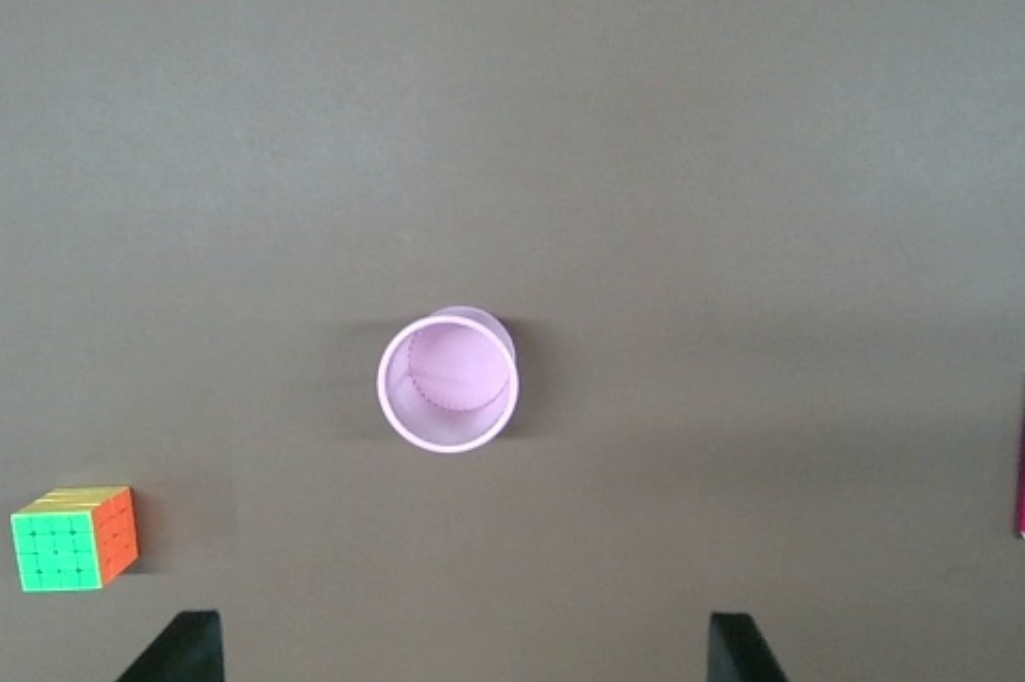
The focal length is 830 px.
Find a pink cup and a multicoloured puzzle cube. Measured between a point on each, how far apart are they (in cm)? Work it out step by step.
Pink cup: at (449, 370), depth ≈ 62.0 cm
Multicoloured puzzle cube: at (75, 536), depth ≈ 58.7 cm
Gap in the image plane ≈ 29.1 cm
Depth gap = 62.0 − 58.7 = 3.3 cm
Straight-line distance = √(gap in the image plane² + depth gap²) = √(29.1² + 3.3²) = 29.3 cm
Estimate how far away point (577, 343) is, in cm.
62.2
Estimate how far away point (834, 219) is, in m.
0.61
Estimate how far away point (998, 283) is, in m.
0.61
